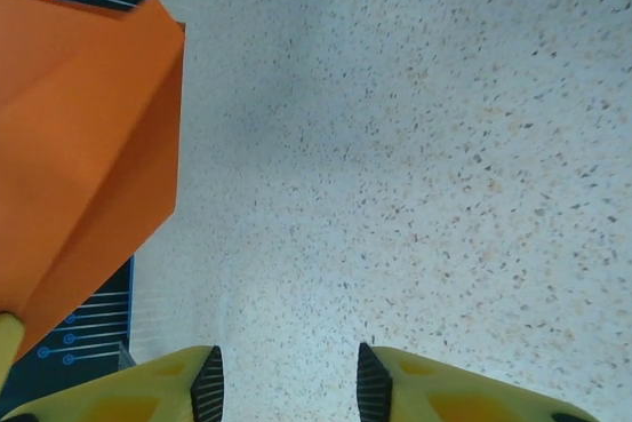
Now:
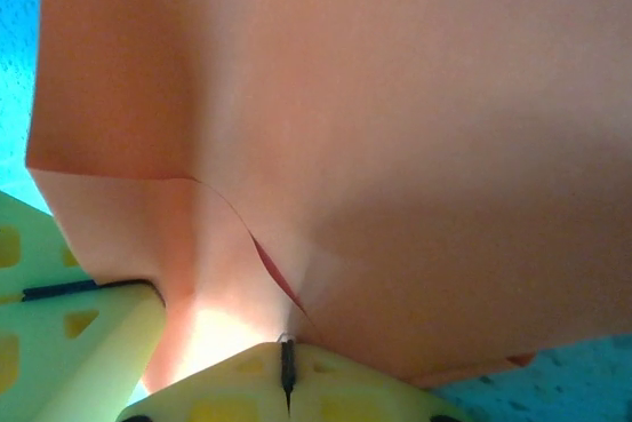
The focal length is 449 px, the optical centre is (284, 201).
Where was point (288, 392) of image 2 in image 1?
on the gripper
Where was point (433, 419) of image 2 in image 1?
on the gripper
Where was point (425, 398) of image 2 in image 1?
on the gripper
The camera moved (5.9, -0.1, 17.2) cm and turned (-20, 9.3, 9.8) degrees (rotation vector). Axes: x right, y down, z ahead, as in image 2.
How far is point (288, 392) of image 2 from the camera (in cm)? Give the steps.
In image 1: it moves with the camera, so can't triangulate
Depth by eye ≈ 6.9 cm
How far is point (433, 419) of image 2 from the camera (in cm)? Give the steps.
In image 1: it moves with the camera, so can't triangulate
Depth by eye ≈ 6.1 cm
